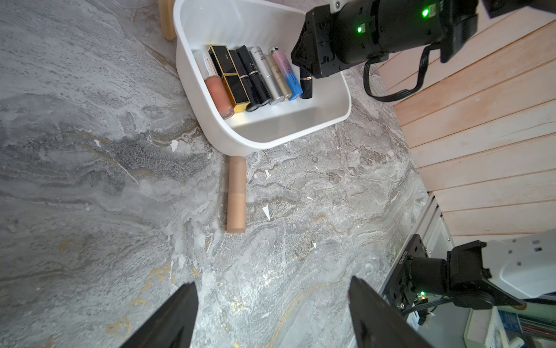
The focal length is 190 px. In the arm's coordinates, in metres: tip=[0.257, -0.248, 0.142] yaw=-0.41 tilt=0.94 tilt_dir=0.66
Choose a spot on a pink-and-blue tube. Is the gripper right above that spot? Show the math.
Pink-and-blue tube: at (290, 78)
Where the gripper would land: (203, 267)
Offset right in the picture: about 0.092 m
Offset up in the picture: about 0.242 m
Picture right, in the arm's axes = (cos(yaw), sin(yaw)) = (cos(-0.41), sin(-0.41)) = (0.917, -0.399)
Picture up, in the arm's axes = (-sin(yaw), cos(yaw)) = (0.399, 0.917)
Move = offset right * picture right + offset up * picture up = 0.092 * (0.917, -0.399) + 0.242 * (0.399, 0.917) = (0.181, 0.185) m
Target = tip + move = (0.257, -0.248) + (0.181, 0.185) = (0.438, -0.063) m
Length of the move = sqrt(0.181^2 + 0.185^2) = 0.259 m
Lined up (within 0.02 m)? 0.259 >= 0.02, so no
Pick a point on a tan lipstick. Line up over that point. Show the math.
Tan lipstick: at (236, 195)
Where the gripper would land: (203, 267)
Offset right in the picture: about 0.022 m
Offset up in the picture: about 0.067 m
Picture right, in the arm's axes = (cos(yaw), sin(yaw)) = (cos(-0.41), sin(-0.41)) = (0.917, -0.399)
Picture up, in the arm's axes = (-sin(yaw), cos(yaw)) = (0.399, 0.917)
Move = offset right * picture right + offset up * picture up = 0.022 * (0.917, -0.399) + 0.067 * (0.399, 0.917) = (0.047, 0.053) m
Target = tip + move = (0.257, -0.248) + (0.047, 0.053) = (0.304, -0.195) m
Length of the move = sqrt(0.047^2 + 0.053^2) = 0.071 m
Lined up before moving (within 0.02 m)? 0.071 >= 0.02, so no
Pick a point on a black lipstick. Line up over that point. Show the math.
Black lipstick: at (307, 87)
Where the gripper would land: (203, 267)
Offset right in the picture: about 0.126 m
Offset up in the picture: about 0.242 m
Picture right, in the arm's axes = (cos(yaw), sin(yaw)) = (cos(-0.41), sin(-0.41)) = (0.917, -0.399)
Picture up, in the arm's axes = (-sin(yaw), cos(yaw)) = (0.399, 0.917)
Move = offset right * picture right + offset up * picture up = 0.126 * (0.917, -0.399) + 0.242 * (0.399, 0.917) = (0.212, 0.172) m
Target = tip + move = (0.257, -0.248) + (0.212, 0.172) = (0.469, -0.076) m
Length of the move = sqrt(0.212^2 + 0.172^2) = 0.273 m
Lined up before moving (within 0.02 m)? 0.273 >= 0.02, so no
